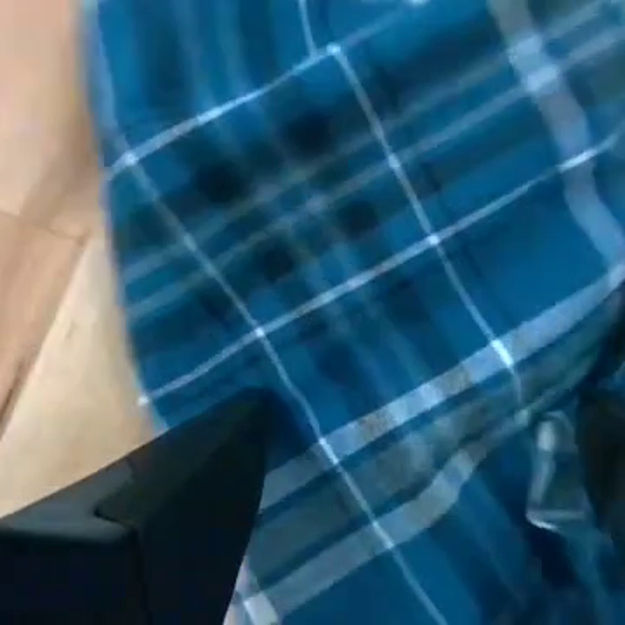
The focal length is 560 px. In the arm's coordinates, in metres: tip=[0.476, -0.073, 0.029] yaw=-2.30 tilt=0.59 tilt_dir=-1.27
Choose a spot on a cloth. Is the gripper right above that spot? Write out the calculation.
Cloth: pixel (476, 207)
Going straight down, the gripper lands at: (426, 414)
Error right in the image ≈ 0.009 m
Error up in the image ≈ 0.041 m
Image right, in the arm's axes = (cos(yaw), sin(yaw)) = (cos(-2.30), sin(-2.30)) = (-0.666, -0.746)
Image up, in the arm's axes = (-sin(yaw), cos(yaw)) = (0.746, -0.666)
Move = error right × image right + error up × image up = 0.009 × (-0.666, -0.746) + 0.041 × (0.746, -0.666) = (0.025, -0.034) m
New position = tip + move = (0.476, -0.073) + (0.025, -0.034) = (0.501, -0.107) m
Distance to move = √(0.025² + (-0.034)²) = 0.042 m
Lined up (within 0.02 m)? 0.042 ≥ 0.02, so no
